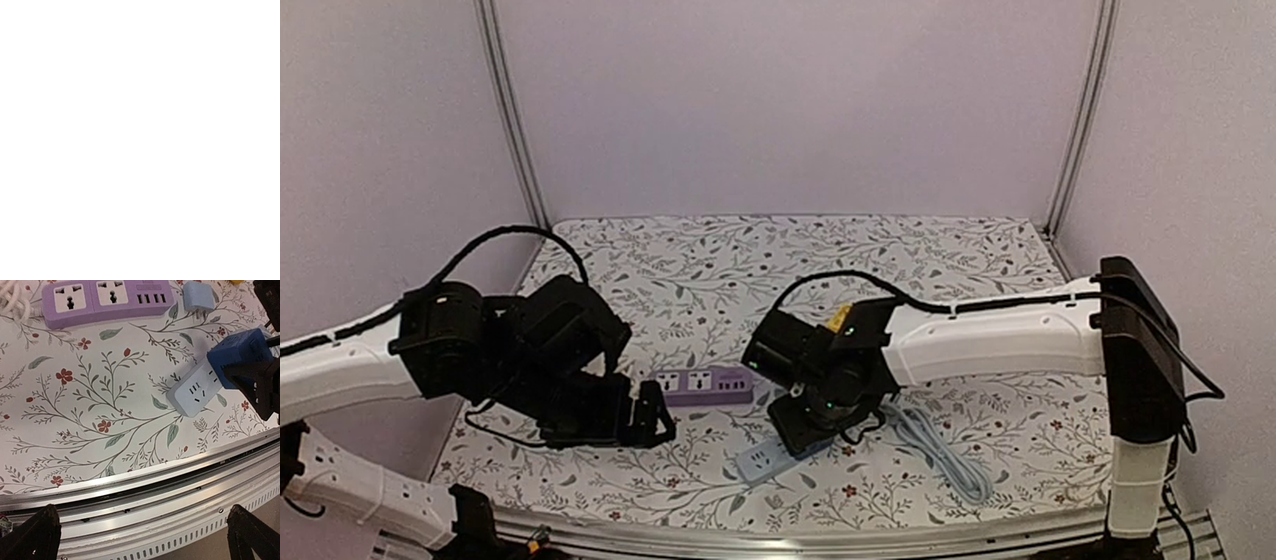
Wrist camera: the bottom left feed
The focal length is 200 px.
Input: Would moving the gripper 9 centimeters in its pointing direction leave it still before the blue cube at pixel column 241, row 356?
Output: Yes.
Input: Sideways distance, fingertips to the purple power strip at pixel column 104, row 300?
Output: Left by 4.4 centimeters.
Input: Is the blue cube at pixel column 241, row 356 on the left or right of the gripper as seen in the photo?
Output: Right.
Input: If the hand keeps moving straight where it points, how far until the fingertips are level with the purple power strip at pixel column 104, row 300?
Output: 17.1 centimeters.
